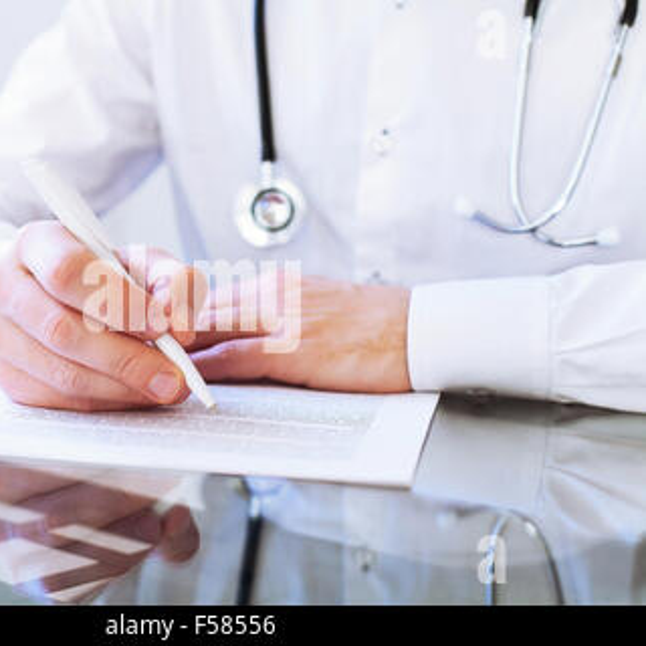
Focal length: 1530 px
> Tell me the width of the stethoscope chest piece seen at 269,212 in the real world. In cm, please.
approx. 4.8 cm
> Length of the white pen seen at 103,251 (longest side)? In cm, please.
approx. 14.7 cm
